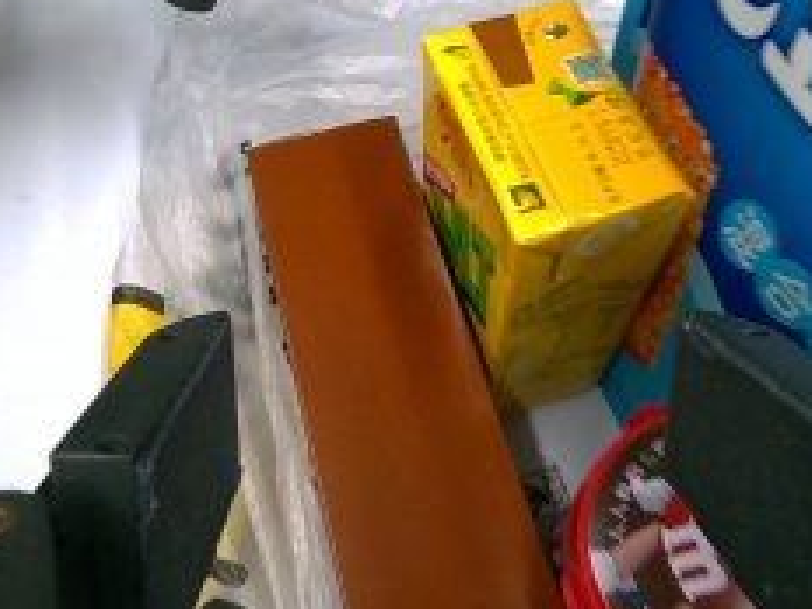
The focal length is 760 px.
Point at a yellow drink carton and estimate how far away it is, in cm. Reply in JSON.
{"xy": [554, 190], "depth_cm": 15.9}
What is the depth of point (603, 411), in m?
0.245
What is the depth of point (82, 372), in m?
0.263
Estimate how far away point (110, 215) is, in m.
0.294
